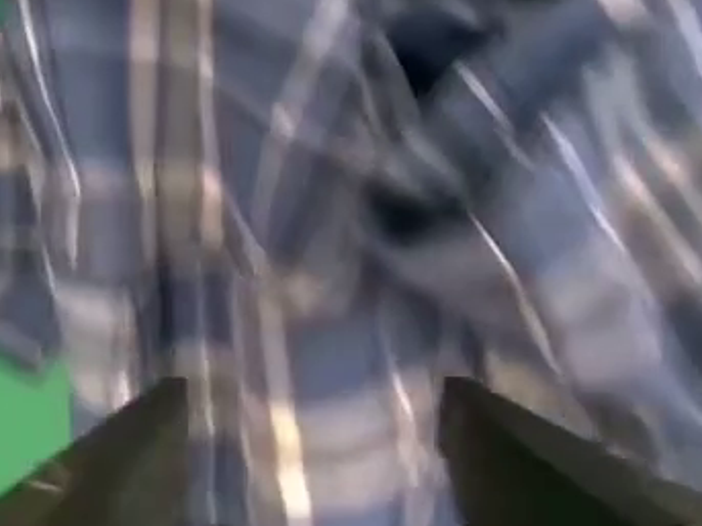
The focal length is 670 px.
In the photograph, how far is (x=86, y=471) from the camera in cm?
6.7

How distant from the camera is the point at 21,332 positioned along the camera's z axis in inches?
9.10

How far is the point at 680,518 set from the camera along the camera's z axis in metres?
0.066

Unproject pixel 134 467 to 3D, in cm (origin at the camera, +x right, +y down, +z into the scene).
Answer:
(-2.4, 2.2, 6.9)

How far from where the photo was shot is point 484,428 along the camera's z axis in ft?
0.298

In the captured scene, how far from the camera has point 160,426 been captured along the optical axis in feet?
0.265

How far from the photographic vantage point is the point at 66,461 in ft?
0.228

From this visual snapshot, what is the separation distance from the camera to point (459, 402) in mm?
100

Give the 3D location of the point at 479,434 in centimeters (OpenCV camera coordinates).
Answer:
(1.7, 2.3, 9.2)

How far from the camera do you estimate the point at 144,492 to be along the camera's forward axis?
71 mm

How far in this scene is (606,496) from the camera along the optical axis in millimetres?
70

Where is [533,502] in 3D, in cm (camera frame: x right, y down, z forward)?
(2.1, 2.8, 8.0)
